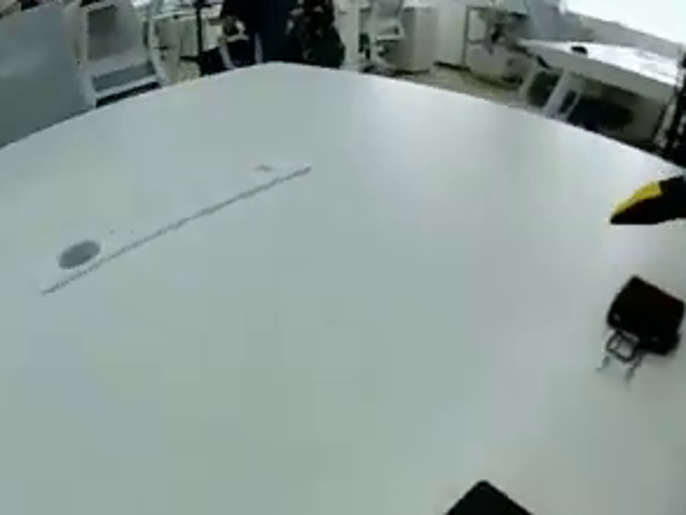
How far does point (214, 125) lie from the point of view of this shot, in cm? Estimated at 68.9cm.
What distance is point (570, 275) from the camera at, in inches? Roughly 14.1in.
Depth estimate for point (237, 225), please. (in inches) It's 16.7in away.
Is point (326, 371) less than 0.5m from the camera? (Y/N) Y
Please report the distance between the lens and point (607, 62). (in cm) Estimated at 154.1cm.
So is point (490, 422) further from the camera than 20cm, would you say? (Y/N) Y
